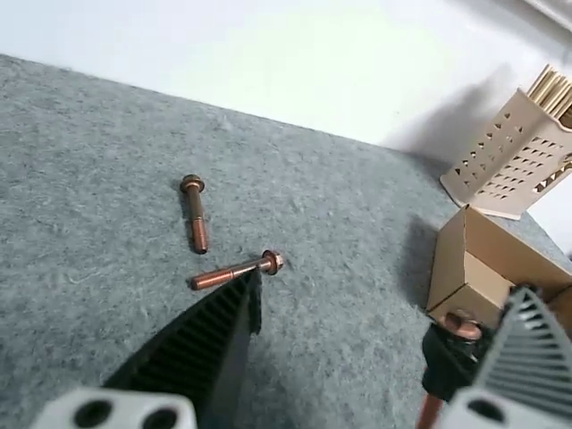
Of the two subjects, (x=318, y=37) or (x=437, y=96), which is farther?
(x=437, y=96)

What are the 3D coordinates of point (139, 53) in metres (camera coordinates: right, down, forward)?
(-0.149, -0.165, 0.414)

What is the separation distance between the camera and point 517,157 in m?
0.515

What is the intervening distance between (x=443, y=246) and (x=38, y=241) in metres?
0.379

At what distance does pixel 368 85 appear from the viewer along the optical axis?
1.692ft

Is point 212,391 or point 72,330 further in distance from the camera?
point 72,330

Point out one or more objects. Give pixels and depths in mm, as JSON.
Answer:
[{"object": "cardboard box", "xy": [479, 267], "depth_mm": 474}, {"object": "pale perforated holder", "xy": [517, 151], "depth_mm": 506}]

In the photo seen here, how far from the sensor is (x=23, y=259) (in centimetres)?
24.5

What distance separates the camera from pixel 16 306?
225 millimetres

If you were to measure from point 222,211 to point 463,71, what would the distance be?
0.392m

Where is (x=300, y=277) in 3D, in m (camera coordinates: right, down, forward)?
(0.013, 0.053, 0.336)

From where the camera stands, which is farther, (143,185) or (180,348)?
(143,185)

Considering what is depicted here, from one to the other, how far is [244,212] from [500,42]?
408 mm

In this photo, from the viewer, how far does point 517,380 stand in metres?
0.081

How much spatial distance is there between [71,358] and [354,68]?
1.395 feet

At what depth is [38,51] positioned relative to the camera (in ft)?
1.275

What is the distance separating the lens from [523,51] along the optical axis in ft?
1.755

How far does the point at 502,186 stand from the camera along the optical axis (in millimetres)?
556
